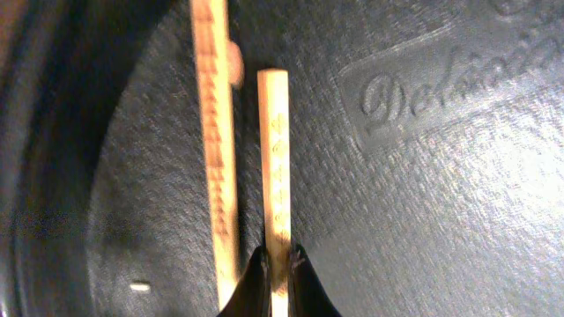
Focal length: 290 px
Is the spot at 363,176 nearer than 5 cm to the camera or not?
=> Nope
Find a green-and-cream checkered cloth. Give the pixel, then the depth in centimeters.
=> No green-and-cream checkered cloth visible
